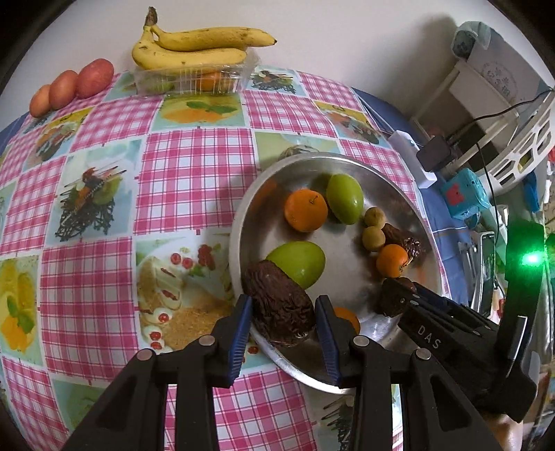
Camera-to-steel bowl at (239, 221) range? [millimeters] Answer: 152 mm.
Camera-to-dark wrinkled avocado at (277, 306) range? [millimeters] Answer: 111 mm.
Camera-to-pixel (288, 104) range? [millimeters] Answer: 273 mm.
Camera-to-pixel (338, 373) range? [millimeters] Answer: 63 mm.
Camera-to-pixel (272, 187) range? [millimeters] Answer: 183 mm.
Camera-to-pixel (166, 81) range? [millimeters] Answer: 194 mm.
